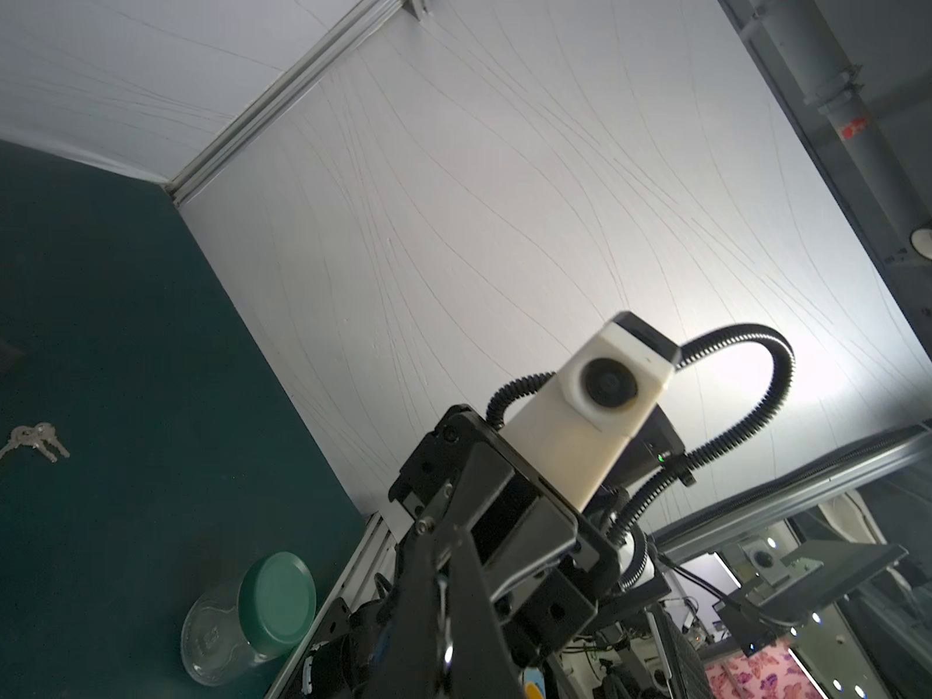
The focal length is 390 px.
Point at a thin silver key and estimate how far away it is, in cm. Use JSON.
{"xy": [45, 428], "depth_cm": 38.6}
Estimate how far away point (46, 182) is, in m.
0.534
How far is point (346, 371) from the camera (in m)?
0.779
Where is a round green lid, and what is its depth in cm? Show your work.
Position in the image: (278, 586)
Edge pixels: (240, 621), (314, 586)
Size in the image = sqrt((314 - 240)^2 + (621 - 586)^2) = 82 px
Actual size: about 7.6 cm
Depth = focal length * actual size / size in the image = 390 * 7.6 / 82 = 36.1 cm
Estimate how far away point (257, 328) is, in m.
0.808
